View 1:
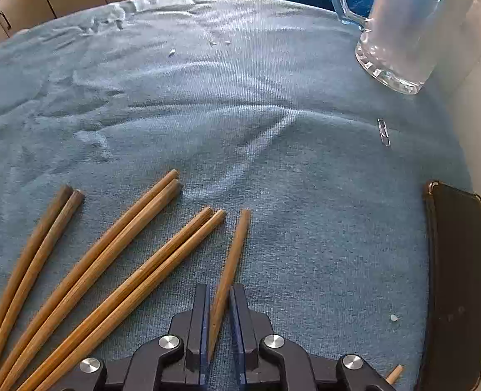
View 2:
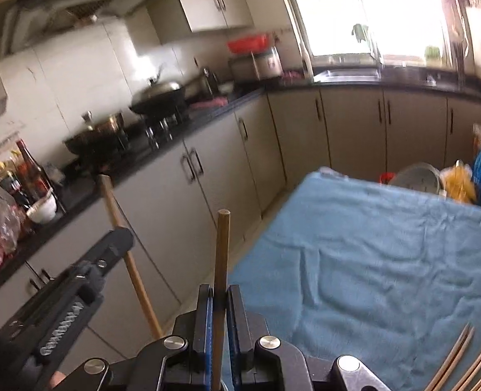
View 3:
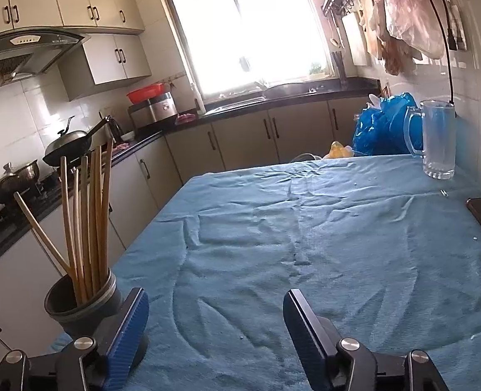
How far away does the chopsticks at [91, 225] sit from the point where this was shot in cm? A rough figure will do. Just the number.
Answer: 22
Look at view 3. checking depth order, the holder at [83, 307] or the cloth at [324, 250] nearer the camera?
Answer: holder
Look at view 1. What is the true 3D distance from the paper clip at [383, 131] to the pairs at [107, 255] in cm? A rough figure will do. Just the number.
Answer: 21
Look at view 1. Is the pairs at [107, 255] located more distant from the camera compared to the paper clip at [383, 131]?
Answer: no
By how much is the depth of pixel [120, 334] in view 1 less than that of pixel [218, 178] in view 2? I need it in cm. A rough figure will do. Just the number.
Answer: 117
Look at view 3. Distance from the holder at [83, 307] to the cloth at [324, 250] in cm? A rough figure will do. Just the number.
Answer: 29
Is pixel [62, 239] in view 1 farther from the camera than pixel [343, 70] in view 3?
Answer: no
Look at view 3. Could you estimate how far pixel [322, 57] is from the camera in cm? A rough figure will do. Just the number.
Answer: 176
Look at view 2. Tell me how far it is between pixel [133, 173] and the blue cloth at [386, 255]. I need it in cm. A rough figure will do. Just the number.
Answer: 84
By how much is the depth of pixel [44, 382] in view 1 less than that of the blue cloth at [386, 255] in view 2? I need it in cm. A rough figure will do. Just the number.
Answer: 26
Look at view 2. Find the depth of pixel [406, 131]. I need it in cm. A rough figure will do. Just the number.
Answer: 115
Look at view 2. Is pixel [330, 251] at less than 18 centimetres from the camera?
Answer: no
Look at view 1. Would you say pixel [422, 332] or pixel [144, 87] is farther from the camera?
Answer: pixel [144, 87]
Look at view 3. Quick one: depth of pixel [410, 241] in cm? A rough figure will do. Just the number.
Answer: 29
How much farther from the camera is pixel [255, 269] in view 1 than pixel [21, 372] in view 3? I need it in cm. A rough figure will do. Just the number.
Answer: 9
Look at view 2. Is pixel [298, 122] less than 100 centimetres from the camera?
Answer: no
